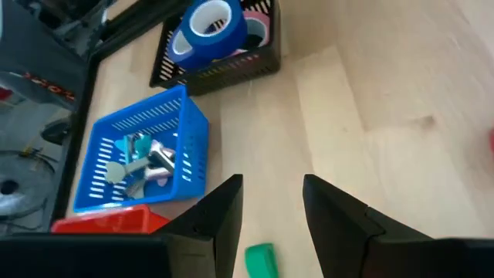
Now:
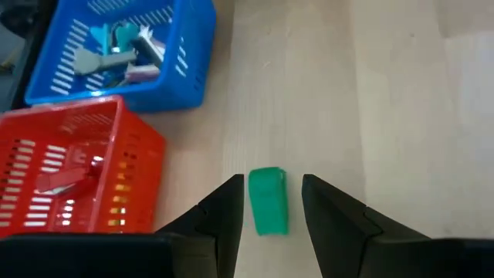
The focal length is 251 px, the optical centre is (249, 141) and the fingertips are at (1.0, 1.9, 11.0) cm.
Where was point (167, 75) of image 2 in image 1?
[178, 187]
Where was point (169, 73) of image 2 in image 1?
[179, 185]
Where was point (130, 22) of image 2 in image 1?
[144, 133]
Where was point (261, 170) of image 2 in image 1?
[253, 247]
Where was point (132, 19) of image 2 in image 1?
[145, 130]
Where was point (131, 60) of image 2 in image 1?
[147, 164]
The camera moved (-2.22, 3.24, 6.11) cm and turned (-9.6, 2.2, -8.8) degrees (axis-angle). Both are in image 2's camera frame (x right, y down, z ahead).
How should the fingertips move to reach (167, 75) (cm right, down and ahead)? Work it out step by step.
Match in image 1: (178, 187)
Lens distortion: small
Corrected for the turn = (178, 187) rotated by (9.6, -2.2, 8.8) degrees = (165, 133)
Disparity in y = 133 - 75 = 58 px
Pixels from centre = 133 - 141 = -8 px
Depth = (focal length * move down - pixels from centre * move ahead) / disparity = (251 * 3.24 - (-8) * 6.11) / 58 = (813.24 - (-48.88)) / 58 = 862.12 / 58 = 14.9 cm
Right of the camera = (x - centre x) * depth / focal length = (167 - 249) * 14.9 / 251 = -4.9 cm
Down from the camera = (y - centre y) * depth / focal length = (75 - 141) * 14.9 / 251 = -3.9 cm
From the fingertips = (right, down, depth) - fingertips = (-4.9, -3.9, 14.9) - (1.0, 1.9, 11.0) = (-5.9, -5.8, 3.9) cm
Between the fingers? no
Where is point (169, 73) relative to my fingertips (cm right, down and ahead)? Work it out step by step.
Match in image 1: (179, 185)
Lens distortion: small
Corrected for the turn = (179, 185) rotated by (9.6, -2.2, 8.8) degrees = (167, 131)
Disparity in y = 131 - 73 = 58 px
Pixels from centre = 131 - 141 = -10 px
Depth = (focal length * move down - pixels from centre * move ahead) / disparity = (251 * 3.24 - (-10) * 6.11) / 58 = (813.24 - (-61.1)) / 58 = 874.34 / 58 = 15.1 cm
Right of the camera = (x - centre x) * depth / focal length = (169 - 249) * 15.1 / 251 = -4.8 cm
Down from the camera = (y - centre y) * depth / focal length = (73 - 141) * 15.1 / 251 = -4.1 cm
From the fingertips = (right, down, depth) - fingertips = (-4.8, -4.1, 15.1) - (1.0, 1.9, 11.0) = (-5.8, -6.0, 4.1) cm
Between the fingers? no
